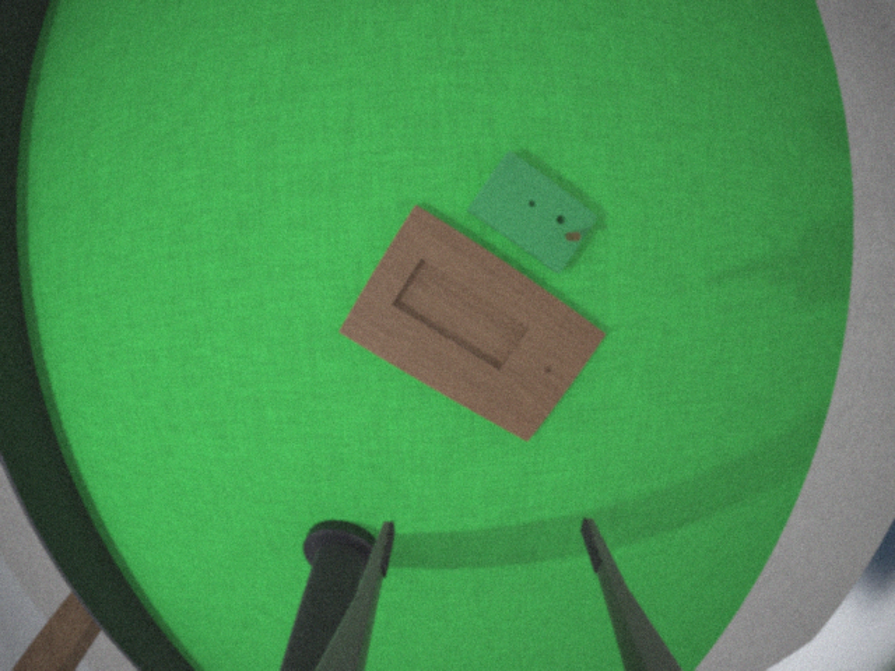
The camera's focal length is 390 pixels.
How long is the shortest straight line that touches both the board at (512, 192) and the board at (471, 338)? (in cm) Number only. 2
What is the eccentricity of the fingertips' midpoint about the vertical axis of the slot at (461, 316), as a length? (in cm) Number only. 3
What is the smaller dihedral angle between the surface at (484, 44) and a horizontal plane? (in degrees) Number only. 0
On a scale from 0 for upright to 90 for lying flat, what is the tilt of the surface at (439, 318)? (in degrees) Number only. 90
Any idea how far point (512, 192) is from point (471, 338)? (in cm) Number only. 13
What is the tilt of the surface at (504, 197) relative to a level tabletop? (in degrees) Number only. 0
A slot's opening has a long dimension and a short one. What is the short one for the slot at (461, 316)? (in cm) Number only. 5
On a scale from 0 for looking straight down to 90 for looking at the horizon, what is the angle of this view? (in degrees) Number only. 14
